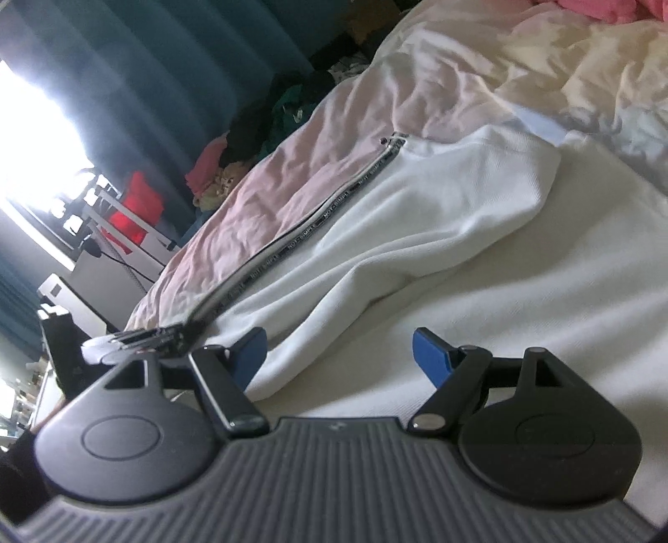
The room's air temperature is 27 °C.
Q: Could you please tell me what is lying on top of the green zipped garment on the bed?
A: The zipped garment on the bed is white, not green, and nothing appears to be lying on top of it.
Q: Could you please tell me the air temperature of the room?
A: 27 °C
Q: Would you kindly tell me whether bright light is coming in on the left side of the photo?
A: Yes, there is a very bright patch of light on the left side.
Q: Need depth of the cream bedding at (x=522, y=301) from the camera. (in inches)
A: 6.5
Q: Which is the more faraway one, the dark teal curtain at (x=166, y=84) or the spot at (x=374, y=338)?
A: dark teal curtain at (x=166, y=84)
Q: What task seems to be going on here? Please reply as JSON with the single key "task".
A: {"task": "handling or folding a garment laid out on a bed"}
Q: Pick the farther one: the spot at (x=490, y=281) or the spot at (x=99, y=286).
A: spot at (x=99, y=286)
